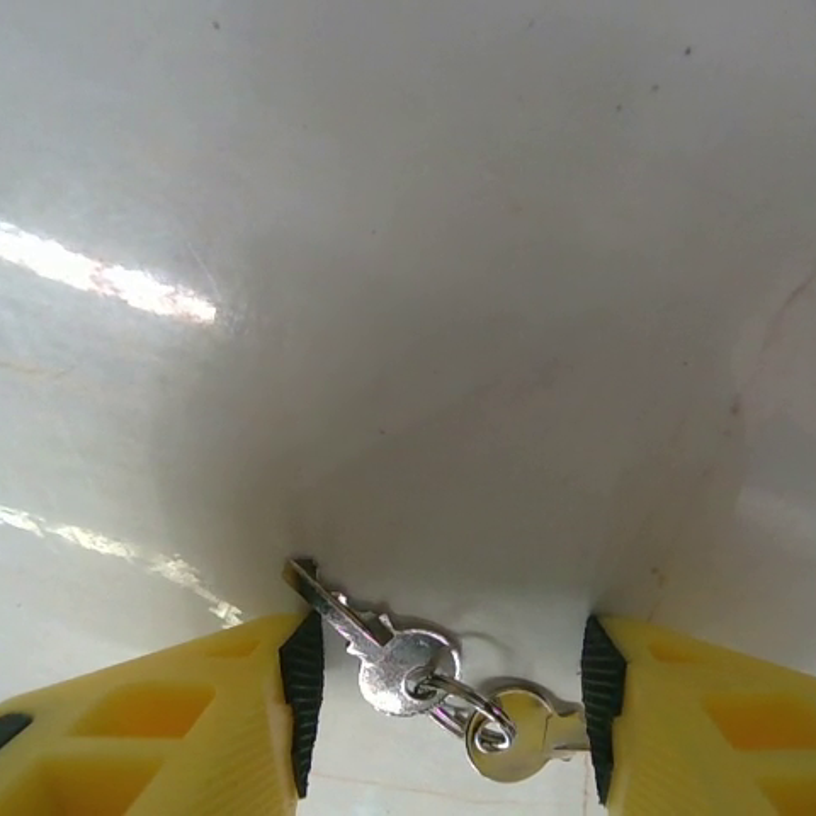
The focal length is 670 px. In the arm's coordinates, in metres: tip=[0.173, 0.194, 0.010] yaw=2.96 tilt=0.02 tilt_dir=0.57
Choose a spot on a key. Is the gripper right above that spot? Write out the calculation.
Key: pixel (359, 633)
Spot straight below the gripper: (453, 642)
Offset right in the image ≈ -0.014 m
Offset up in the image ≈ 0.002 m
Image right, in the arm's axes = (cos(yaw), sin(yaw)) = (cos(2.96), sin(2.96)) = (-0.984, 0.181)
Image up, in the arm's axes = (-sin(yaw), cos(yaw)) = (-0.181, -0.984)
Move = offset right × image right + offset up × image up = -0.014 × (-0.984, 0.181) + 0.002 × (-0.181, -0.984) = (0.013, -0.005) m
Target = tip + move = (0.173, 0.194) + (0.013, -0.005) = (0.186, 0.189) m
Distance to move = √(0.013² + (-0.005)²) = 0.014 m
Lined up (within 0.02 m)? 0.014 < 0.02, so yes
